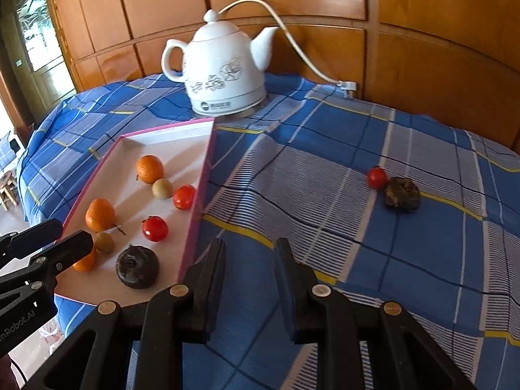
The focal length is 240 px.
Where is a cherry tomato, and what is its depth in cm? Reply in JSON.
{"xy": [153, 228], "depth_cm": 23.4}
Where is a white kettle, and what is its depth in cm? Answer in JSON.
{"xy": [225, 64], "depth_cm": 35.5}
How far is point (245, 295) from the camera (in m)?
0.19
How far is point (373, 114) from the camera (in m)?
0.38
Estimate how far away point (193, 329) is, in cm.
6.3
